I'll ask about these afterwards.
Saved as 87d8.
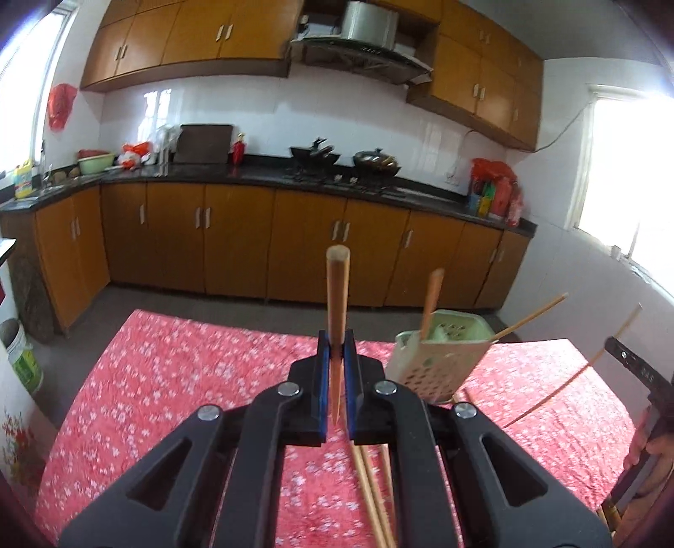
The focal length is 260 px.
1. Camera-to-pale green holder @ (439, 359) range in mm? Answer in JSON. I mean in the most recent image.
{"answer_mm": 300}
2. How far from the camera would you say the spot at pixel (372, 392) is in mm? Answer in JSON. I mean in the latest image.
{"answer_mm": 78}
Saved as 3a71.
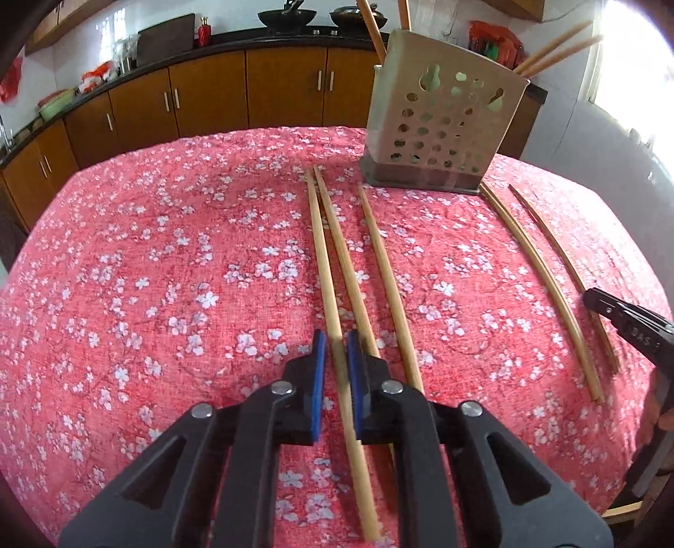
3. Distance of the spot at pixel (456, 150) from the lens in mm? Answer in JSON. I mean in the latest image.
{"answer_mm": 200}
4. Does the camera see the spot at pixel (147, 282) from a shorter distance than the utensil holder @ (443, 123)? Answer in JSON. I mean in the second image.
{"answer": true}
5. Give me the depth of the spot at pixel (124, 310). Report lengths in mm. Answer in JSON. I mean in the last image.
{"answer_mm": 125}
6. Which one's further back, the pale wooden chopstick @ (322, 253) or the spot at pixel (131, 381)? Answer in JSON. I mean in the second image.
{"answer": "pale wooden chopstick @ (322, 253)"}
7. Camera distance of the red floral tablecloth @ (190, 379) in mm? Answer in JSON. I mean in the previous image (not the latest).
{"answer_mm": 312}
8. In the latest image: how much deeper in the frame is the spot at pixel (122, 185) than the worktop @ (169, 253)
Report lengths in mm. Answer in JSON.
{"answer_mm": 51}
